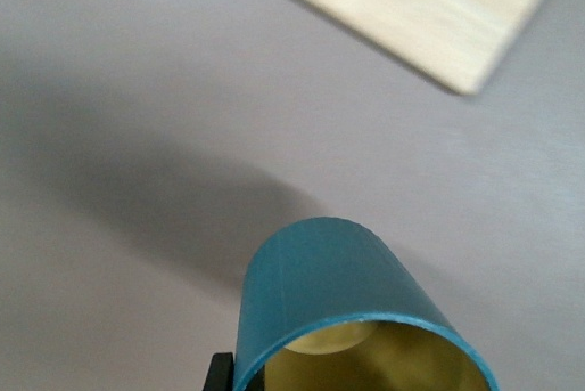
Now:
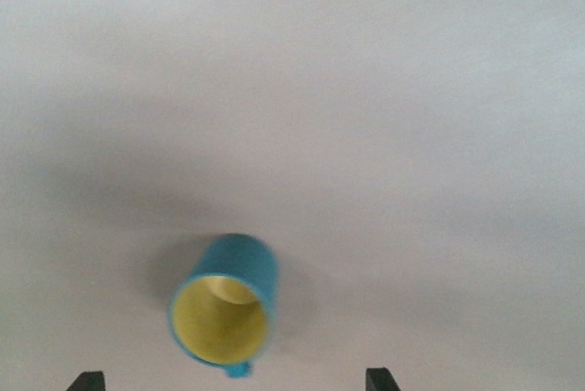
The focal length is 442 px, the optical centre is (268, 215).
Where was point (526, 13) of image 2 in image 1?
[432, 125]
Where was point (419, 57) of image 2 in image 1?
[299, 141]
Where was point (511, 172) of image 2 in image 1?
hidden
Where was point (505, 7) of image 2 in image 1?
[410, 111]
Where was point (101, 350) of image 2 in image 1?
out of view
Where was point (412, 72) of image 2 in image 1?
[288, 156]
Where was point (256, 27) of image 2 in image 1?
[115, 51]
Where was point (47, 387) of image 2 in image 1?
out of view
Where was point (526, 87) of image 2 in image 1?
[416, 211]
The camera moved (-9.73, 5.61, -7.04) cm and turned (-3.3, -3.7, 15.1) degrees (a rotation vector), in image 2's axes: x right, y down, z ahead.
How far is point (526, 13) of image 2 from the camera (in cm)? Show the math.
Match in image 1: (432, 125)
Lens distortion: small
With the camera's turn undone = (432, 125) rotated by (3.3, 3.7, -15.1) degrees = (434, 50)
Shift in x = 434 - 526 = -92 px
Pixels from centre = 434 - 268 = 166 px
Depth = (focal length · move right - pixels from centre · move ahead) / shift = (442 · (-9.73) - 166 · (-7.04)) / (-92) = (-4300.66 - (-1168.64)) / (-92) = -3132.02 / (-92) = 34.0 cm
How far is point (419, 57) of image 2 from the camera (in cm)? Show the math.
Match in image 1: (299, 141)
Lens distortion: small
With the camera's turn undone = (299, 141) rotated by (3.3, 3.7, -15.1) degrees = (304, 105)
Shift in x = 304 - 419 = -115 px
Pixels from centre = 304 - 268 = 36 px
Depth = (focal length · move right - pixels from centre · move ahead) / shift = (442 · (-9.73) - 36 · (-7.04)) / (-115) = (-4300.66 - (-253.44)) / (-115) = -4047.22 / (-115) = 35.2 cm
